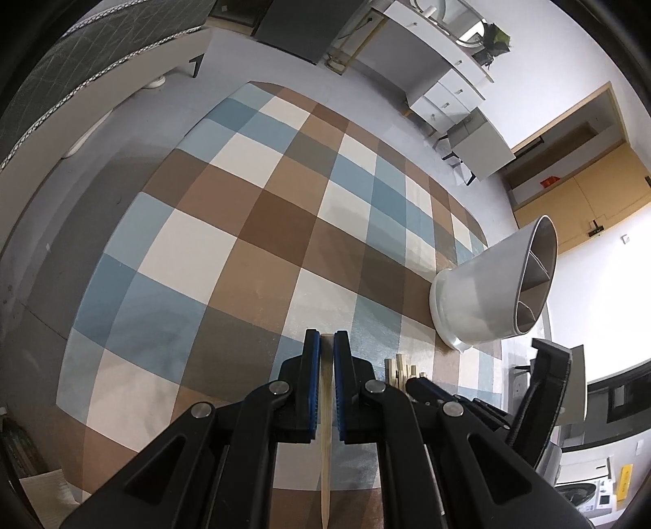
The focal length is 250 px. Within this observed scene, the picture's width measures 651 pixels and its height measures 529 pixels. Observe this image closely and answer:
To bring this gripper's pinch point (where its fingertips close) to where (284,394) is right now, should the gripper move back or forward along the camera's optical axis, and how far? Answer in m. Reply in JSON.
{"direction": "back", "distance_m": 0.056}

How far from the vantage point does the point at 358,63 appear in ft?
4.687

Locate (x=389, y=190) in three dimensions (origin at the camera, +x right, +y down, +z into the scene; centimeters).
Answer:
(9.4, -12.7, 34.0)

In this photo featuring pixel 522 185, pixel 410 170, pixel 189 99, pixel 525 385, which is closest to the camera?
pixel 410 170

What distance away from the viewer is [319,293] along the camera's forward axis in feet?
0.734

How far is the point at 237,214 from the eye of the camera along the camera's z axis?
8.20 inches

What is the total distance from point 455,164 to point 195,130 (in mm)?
1972

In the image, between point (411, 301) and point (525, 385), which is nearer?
point (411, 301)

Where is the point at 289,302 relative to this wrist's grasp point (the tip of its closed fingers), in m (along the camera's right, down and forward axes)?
(-0.029, -0.014, 0.076)

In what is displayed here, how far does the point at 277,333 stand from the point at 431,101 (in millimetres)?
1815

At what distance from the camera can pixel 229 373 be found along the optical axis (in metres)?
0.163

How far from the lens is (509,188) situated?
9.350ft

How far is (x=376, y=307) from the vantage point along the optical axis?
252mm

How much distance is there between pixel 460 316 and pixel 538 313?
0.116m

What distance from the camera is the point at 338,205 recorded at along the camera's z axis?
275 mm

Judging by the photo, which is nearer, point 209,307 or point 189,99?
point 209,307

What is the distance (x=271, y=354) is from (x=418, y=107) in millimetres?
1834

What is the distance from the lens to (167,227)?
0.172 metres

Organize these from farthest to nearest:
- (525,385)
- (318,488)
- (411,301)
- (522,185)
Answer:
1. (522,185)
2. (525,385)
3. (411,301)
4. (318,488)

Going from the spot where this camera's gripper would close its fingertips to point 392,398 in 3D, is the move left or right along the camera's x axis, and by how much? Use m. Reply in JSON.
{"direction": "right", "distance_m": 0.022}

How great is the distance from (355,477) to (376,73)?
2.282 m

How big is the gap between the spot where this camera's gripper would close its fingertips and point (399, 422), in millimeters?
73

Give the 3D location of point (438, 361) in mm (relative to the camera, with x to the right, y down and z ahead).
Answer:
(140, 102, 275)

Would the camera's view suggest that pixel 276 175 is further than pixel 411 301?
No

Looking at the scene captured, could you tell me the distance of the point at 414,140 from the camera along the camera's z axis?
1360mm

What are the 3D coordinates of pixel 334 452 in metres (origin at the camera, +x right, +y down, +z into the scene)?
(0.008, 0.148, 0.176)
